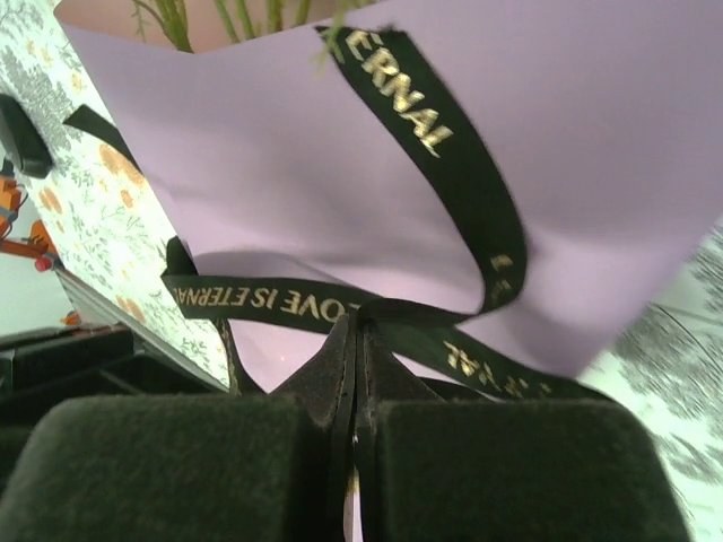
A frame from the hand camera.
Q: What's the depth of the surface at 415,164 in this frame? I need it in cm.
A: 15.2 cm
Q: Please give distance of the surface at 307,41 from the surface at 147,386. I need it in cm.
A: 14.2 cm
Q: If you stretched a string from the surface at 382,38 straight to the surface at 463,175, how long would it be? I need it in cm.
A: 4.9 cm
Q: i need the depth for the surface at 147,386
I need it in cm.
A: 17.5 cm
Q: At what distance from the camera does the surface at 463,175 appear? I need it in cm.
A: 14.5 cm
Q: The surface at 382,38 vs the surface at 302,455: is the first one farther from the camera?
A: yes
